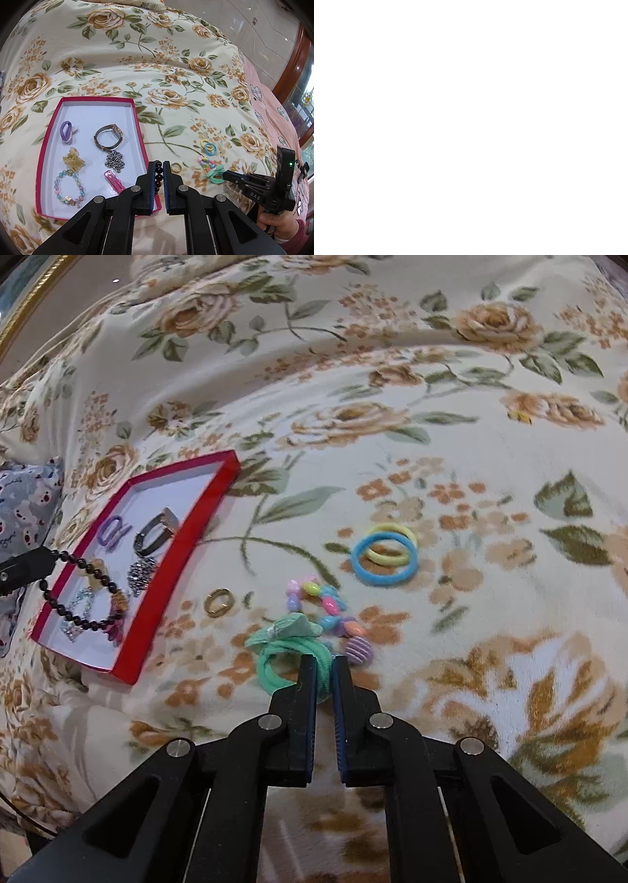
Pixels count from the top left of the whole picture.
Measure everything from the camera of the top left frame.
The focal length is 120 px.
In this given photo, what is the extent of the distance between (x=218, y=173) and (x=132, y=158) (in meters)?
0.19

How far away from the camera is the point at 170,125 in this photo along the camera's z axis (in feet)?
1.08

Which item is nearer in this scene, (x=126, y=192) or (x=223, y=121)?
(x=126, y=192)

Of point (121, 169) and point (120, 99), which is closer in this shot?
point (121, 169)

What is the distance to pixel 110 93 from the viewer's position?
0.35 m

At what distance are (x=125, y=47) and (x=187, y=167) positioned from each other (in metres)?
0.51

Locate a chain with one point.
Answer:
(115, 160)

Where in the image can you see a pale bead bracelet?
(69, 186)

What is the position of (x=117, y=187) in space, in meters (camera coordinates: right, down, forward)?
(-0.069, 0.089, 0.181)

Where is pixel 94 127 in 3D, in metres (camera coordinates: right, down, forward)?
(-0.151, -0.017, 0.253)

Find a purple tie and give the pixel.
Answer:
[67, 129]

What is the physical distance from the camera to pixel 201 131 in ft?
1.13

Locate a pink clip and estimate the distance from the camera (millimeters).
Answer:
[114,181], 186 millimeters

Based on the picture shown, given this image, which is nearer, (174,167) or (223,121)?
(174,167)

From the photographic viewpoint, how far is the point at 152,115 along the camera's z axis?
33.8 centimetres

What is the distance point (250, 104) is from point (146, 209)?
81.9 cm

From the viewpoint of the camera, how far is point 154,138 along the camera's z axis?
0.942ft

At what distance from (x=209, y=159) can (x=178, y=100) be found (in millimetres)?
233

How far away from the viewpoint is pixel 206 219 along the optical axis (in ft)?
0.15

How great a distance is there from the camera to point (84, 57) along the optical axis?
1.096 feet

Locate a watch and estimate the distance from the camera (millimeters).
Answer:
(108, 137), 250 millimeters

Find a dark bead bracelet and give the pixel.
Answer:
(158, 177)

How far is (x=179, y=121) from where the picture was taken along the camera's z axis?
1.135 ft
